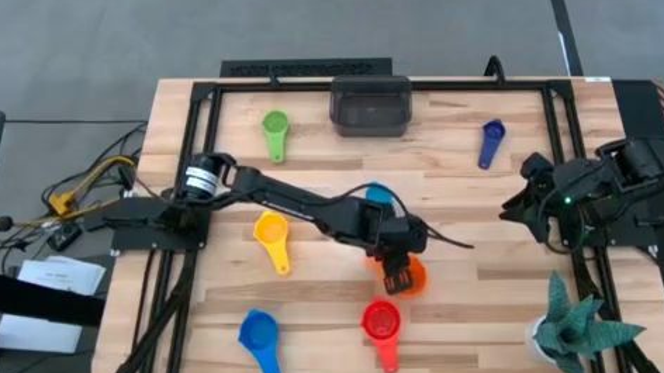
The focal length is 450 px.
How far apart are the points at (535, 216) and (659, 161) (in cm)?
20.0
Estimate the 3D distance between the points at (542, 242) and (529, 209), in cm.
5.8
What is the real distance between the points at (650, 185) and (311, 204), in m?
0.526
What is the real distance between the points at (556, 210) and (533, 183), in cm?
7.5
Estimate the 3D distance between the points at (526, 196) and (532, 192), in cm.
1.4
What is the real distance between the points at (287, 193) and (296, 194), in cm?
1.4
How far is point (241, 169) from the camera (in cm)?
69.0
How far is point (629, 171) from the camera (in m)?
0.689
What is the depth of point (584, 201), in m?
0.744
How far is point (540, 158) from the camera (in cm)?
77.8
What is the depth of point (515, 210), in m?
0.797
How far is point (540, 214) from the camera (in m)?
0.733
